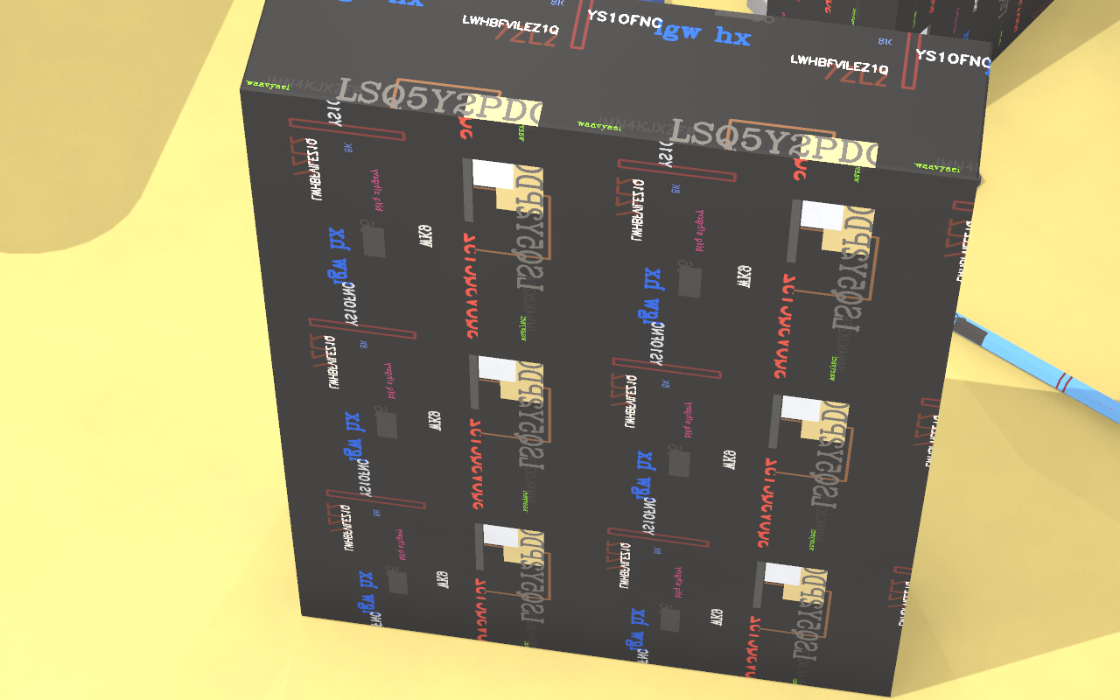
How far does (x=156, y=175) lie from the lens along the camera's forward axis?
1.280 m

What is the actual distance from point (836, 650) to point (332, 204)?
0.272 metres

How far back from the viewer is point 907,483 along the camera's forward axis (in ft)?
3.380

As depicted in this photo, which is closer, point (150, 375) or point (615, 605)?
point (615, 605)

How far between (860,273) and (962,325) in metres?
0.288

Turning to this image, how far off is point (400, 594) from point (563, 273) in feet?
0.676

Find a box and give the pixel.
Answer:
[612, 320]

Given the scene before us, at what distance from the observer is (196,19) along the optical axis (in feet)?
4.363

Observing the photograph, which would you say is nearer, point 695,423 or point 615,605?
point 695,423

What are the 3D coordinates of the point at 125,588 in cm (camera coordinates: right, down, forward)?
(-15.8, 8.7, 116.5)

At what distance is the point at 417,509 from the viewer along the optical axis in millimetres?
1088

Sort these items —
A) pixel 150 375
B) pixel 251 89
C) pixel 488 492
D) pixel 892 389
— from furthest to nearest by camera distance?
1. pixel 150 375
2. pixel 488 492
3. pixel 892 389
4. pixel 251 89

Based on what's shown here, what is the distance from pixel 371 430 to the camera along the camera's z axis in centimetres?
105.4

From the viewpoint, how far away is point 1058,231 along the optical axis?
1264 millimetres

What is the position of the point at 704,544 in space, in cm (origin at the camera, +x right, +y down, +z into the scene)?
(4.9, 6.6, 107.8)

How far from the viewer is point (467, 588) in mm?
1124

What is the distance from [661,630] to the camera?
3.695 ft

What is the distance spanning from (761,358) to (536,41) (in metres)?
0.127
